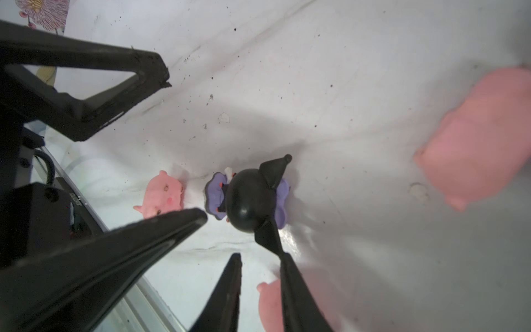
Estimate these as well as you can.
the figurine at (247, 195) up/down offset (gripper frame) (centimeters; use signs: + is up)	2.1
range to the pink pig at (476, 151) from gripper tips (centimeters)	9.8
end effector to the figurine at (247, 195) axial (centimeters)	2.5
